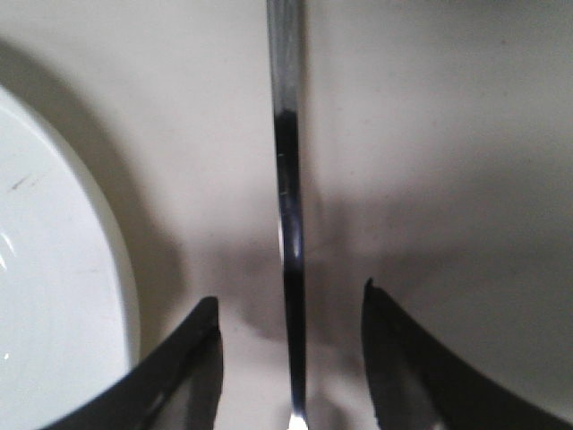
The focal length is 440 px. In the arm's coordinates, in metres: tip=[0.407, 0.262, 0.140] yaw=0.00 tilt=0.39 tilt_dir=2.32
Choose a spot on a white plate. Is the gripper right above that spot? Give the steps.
White plate: at (70, 327)
Where the gripper would land: (310, 305)
Error right in the image ≈ -0.083 m
Error up in the image ≈ -0.010 m
Image right, in the arm's axes = (cos(yaw), sin(yaw)) = (cos(0.00), sin(0.00)) = (1.000, 0.000)
Image up, in the arm's axes = (-sin(yaw), cos(yaw)) = (0.000, 1.000)
Move = error right * image right + error up * image up = -0.083 * (1.000, 0.000) + (-0.010) * (0.000, 1.000) = (-0.083, -0.010) m
New position = tip + move = (0.407, 0.262) + (-0.083, -0.010) = (0.324, 0.252) m
Distance to move = sqrt((-0.083)^2 + (-0.010)^2) = 0.084 m
Lined up (within 0.02 m)? 0.084 >= 0.02, so no
